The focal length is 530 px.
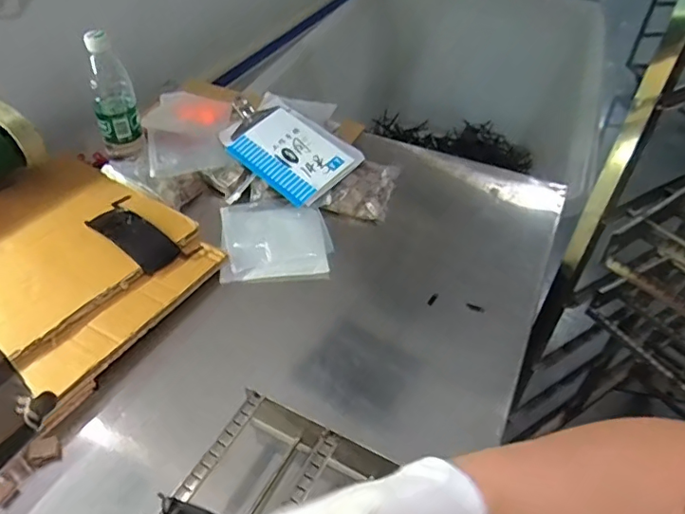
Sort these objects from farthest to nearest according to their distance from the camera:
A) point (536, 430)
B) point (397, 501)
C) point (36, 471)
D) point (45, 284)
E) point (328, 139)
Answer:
point (536, 430) > point (328, 139) > point (45, 284) > point (36, 471) > point (397, 501)

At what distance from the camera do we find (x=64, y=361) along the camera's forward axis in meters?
0.60

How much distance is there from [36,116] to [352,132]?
0.66 meters

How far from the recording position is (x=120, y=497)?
0.53m

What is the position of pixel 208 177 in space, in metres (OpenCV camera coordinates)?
(-0.221, -0.131, 0.880)

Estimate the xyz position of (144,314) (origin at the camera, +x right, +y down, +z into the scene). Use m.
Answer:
(-0.246, 0.071, 0.664)

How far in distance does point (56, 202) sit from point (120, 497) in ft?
1.55

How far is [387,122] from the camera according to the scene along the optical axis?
8.087 feet

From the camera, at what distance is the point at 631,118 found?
46.02 inches

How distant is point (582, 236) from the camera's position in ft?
2.44

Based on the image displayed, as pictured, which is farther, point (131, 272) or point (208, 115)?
point (208, 115)

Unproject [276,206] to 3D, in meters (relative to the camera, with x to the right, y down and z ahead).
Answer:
(-0.103, -0.080, 0.837)

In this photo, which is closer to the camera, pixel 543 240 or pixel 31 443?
pixel 31 443

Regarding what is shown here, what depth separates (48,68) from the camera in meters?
1.09

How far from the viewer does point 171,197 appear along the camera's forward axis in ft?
2.77

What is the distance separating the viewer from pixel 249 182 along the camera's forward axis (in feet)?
2.85

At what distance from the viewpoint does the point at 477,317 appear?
0.73 metres

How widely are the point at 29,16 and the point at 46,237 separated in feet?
1.86

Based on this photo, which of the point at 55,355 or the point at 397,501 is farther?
the point at 55,355

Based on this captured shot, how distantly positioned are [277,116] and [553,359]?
64.4 centimetres

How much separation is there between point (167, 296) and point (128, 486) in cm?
23.4

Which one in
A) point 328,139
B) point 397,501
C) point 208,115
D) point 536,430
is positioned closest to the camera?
point 397,501

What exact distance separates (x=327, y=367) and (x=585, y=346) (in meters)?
0.55
